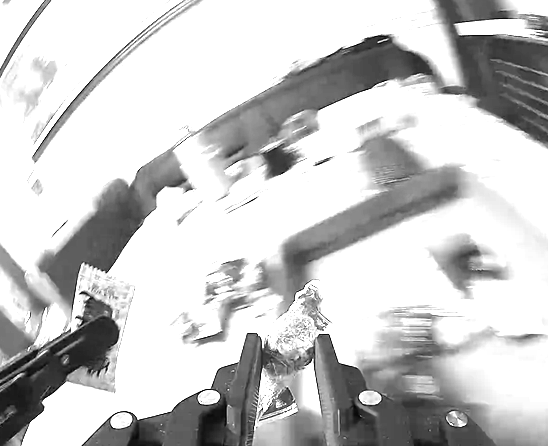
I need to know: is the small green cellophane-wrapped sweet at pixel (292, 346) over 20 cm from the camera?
No
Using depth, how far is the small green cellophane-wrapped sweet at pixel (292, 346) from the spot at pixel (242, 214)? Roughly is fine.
Approx. 39 cm
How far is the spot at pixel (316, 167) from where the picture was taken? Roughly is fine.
Approx. 50 cm
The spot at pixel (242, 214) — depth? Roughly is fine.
Approx. 49 cm
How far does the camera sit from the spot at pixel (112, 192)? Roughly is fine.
Approx. 171 cm
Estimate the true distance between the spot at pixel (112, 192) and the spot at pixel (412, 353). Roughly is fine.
Approx. 197 cm
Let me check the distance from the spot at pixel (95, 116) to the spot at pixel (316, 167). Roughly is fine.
Approx. 192 cm
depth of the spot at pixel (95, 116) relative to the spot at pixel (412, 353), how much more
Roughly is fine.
Approx. 154 cm
